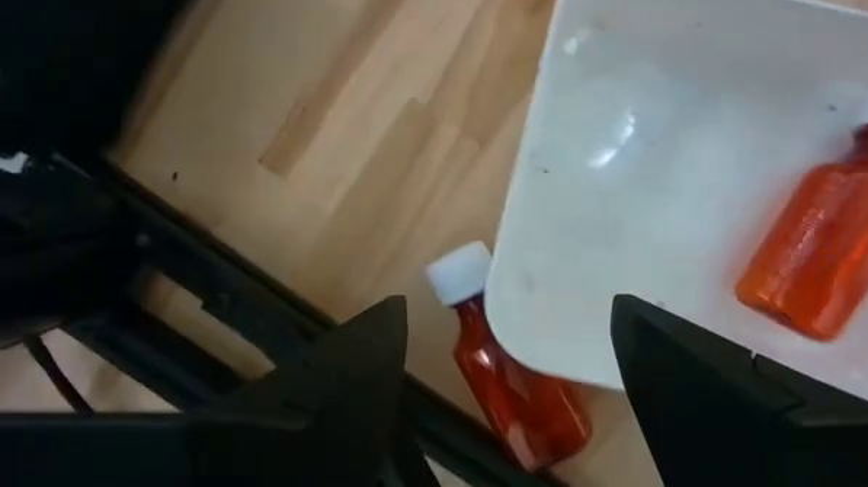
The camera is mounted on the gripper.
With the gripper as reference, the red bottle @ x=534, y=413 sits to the right.
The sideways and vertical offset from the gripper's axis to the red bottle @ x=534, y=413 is 0.020 m to the right and 0.100 m down.
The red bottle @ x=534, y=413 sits 0.219 m from the camera.
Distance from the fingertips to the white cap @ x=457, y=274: 0.110 m.
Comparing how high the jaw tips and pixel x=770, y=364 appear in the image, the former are higher.
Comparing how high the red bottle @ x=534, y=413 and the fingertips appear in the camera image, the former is lower.
